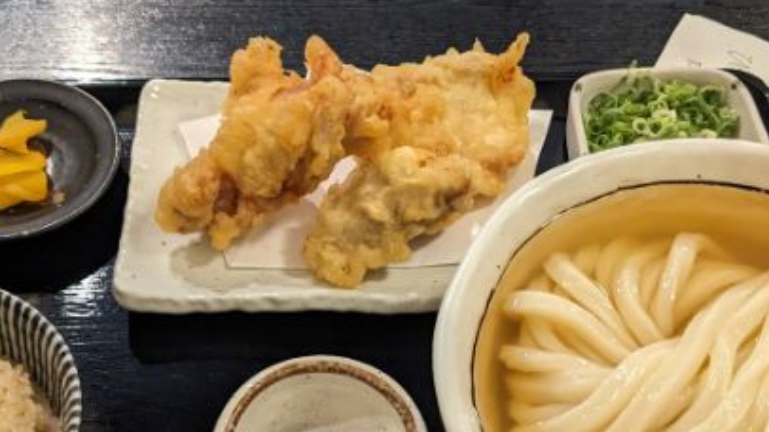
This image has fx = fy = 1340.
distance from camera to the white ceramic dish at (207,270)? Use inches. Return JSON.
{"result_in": 23.7}

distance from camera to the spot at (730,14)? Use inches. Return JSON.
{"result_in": 28.9}

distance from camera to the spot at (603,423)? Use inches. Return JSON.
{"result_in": 17.8}

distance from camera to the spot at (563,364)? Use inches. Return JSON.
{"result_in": 18.4}

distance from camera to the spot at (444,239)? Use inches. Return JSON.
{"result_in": 24.3}

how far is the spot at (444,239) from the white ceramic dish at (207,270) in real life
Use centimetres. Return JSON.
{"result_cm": 10.9}

